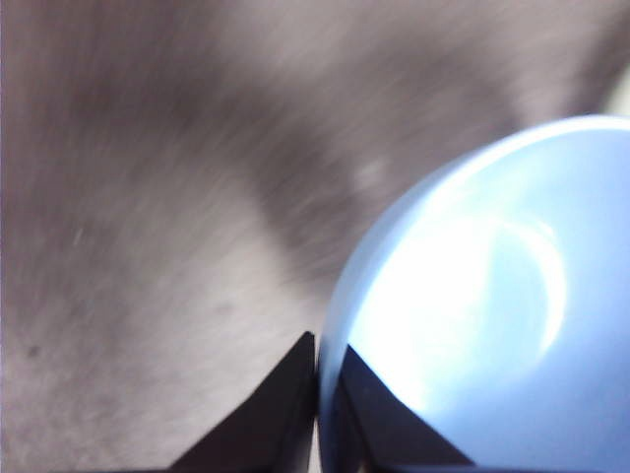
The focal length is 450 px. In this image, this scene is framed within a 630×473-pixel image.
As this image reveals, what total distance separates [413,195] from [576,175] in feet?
0.211

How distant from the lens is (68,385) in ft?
0.590

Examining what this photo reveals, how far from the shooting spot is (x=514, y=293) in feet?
0.529

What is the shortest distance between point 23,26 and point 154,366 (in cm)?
13.8

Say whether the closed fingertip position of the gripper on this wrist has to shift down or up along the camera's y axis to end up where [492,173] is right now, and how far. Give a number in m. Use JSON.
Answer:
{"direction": "up", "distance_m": 0.049}

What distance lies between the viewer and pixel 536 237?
15.7 cm

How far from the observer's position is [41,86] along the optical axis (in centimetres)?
16.4

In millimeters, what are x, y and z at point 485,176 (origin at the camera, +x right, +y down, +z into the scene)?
(51, -19, 139)

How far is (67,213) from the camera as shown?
0.172 m

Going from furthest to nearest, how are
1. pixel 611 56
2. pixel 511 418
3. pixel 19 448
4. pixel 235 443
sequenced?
pixel 611 56
pixel 19 448
pixel 511 418
pixel 235 443

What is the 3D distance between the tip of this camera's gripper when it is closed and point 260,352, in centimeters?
8.4

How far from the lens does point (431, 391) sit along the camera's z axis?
0.153 metres

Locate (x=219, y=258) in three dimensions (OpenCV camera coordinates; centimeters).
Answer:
(-4.4, 0.9, 18.9)

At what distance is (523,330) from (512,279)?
0.76 inches

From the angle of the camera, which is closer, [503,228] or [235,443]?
[235,443]

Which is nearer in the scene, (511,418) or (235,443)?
(235,443)

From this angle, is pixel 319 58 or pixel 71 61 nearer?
pixel 71 61

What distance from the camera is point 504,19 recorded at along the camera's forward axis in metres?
0.208

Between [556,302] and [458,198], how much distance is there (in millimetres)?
55

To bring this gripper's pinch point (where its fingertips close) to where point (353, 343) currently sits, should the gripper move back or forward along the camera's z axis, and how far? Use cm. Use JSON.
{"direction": "forward", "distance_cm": 1.8}

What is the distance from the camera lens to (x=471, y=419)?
154mm

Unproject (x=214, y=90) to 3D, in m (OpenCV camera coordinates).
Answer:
(-0.043, -0.059, 0.180)

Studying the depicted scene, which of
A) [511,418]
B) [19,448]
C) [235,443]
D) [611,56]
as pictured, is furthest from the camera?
[611,56]

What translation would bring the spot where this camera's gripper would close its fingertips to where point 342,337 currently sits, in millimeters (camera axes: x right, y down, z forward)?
(3, -8, -27)

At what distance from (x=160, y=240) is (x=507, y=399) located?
0.144 metres

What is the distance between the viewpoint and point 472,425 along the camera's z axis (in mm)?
153

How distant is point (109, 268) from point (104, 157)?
4.4 centimetres
